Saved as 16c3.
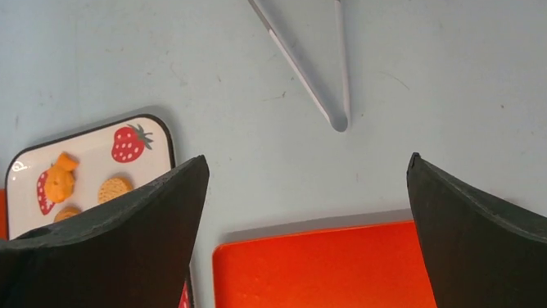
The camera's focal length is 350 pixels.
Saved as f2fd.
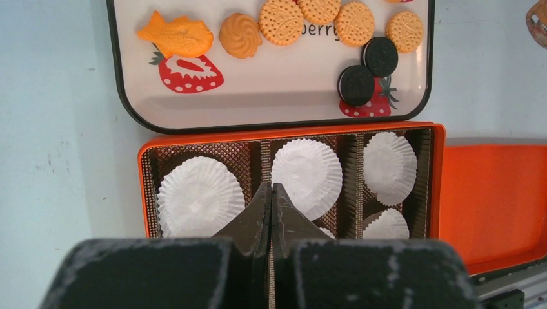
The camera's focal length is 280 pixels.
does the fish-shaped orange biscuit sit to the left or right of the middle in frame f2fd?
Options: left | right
left

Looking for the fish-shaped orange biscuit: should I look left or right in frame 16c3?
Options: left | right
left

